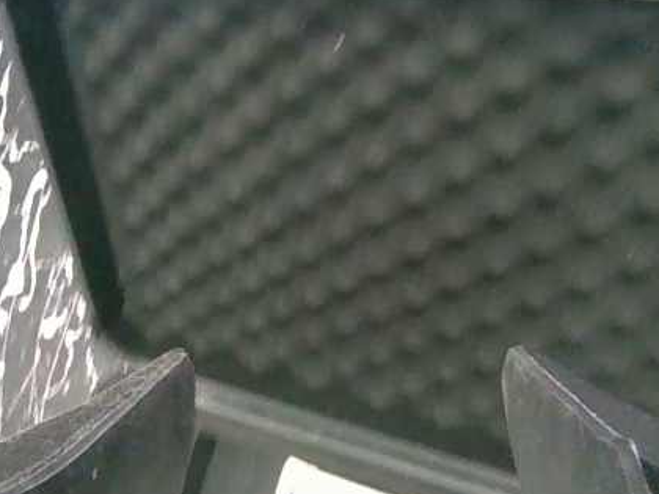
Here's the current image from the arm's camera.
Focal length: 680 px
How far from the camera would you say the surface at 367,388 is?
30cm
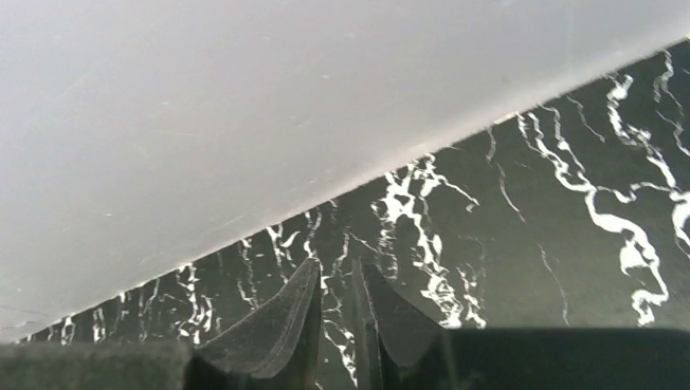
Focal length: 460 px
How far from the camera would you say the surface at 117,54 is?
28cm
